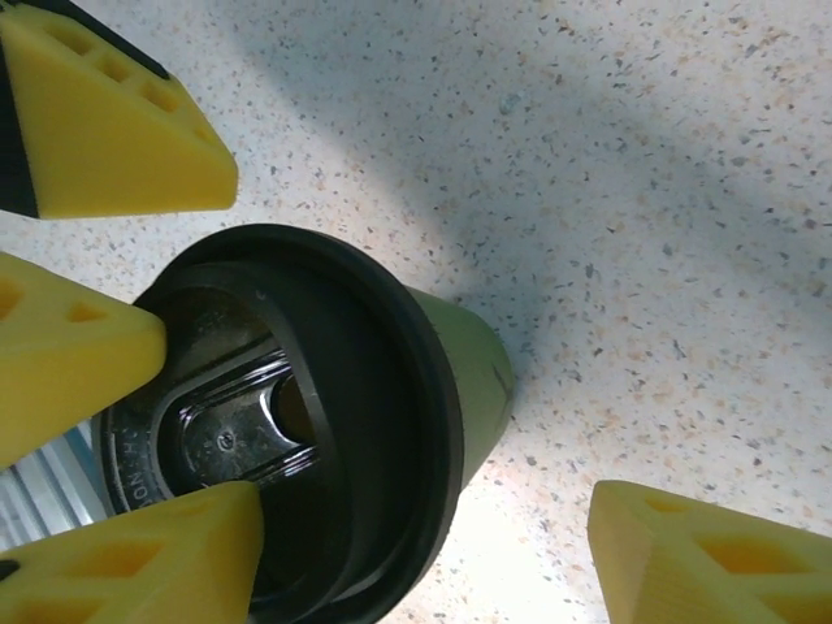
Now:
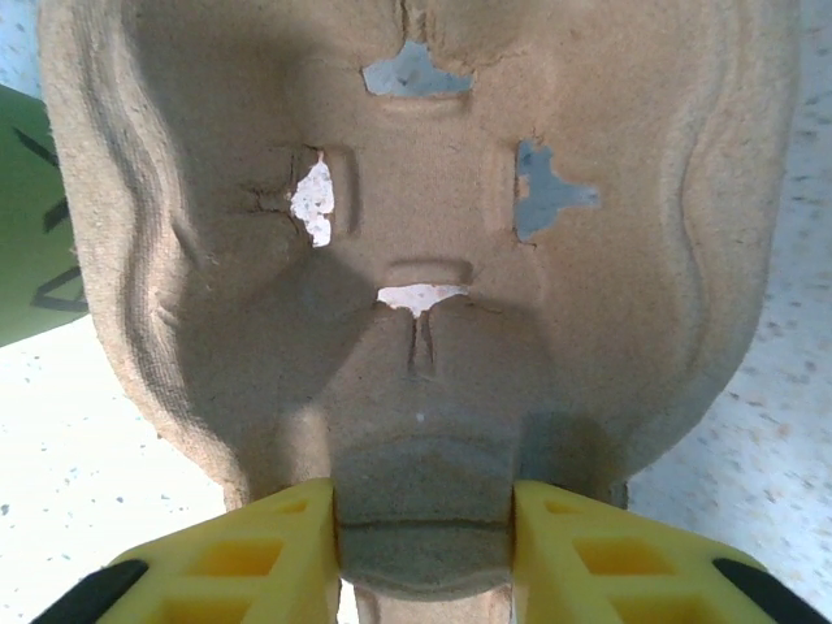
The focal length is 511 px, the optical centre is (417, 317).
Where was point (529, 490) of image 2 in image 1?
moved
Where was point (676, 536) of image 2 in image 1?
on the gripper
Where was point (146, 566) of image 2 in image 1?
on the gripper
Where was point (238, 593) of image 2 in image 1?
on the gripper
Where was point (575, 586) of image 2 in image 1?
on the gripper
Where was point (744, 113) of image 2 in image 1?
out of view
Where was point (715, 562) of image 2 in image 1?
on the gripper
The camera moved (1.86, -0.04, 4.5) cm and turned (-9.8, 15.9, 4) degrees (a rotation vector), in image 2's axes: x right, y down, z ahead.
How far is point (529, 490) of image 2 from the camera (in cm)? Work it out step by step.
Same point in image 1: it moved, so can't triangulate
Depth by eye ≈ 8.3 cm
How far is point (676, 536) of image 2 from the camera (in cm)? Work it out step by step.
Same point in image 1: it moves with the camera, so can't triangulate
Depth by eye ≈ 6.8 cm
